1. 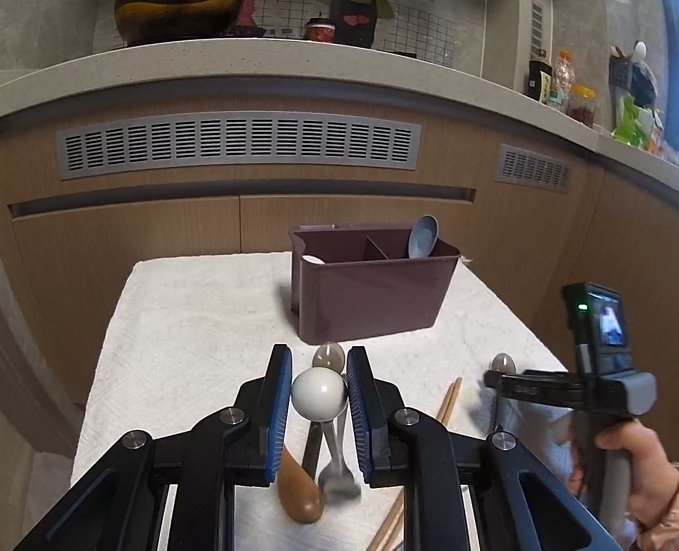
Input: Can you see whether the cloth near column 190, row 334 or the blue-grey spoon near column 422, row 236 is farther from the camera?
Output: The blue-grey spoon
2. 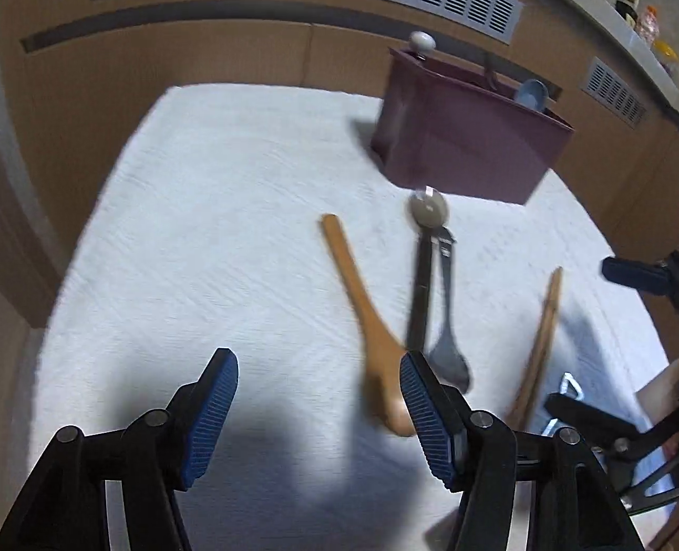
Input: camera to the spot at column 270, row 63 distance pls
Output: 0.351 meters
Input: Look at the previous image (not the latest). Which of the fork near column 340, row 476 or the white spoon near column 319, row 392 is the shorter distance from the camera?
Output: The white spoon
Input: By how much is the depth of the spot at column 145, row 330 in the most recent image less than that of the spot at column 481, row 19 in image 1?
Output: 0.720 meters
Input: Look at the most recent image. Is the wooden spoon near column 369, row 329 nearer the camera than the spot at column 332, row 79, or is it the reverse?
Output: The wooden spoon near column 369, row 329
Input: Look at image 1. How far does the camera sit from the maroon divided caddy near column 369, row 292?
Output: 0.335 meters
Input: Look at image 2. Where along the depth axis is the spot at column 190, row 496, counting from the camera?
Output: 0.102 meters
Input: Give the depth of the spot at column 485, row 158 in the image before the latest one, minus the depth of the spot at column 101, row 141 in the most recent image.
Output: 0.182 meters
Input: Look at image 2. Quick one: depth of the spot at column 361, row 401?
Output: 0.148 meters
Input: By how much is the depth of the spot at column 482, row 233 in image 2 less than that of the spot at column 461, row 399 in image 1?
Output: 0.048 meters
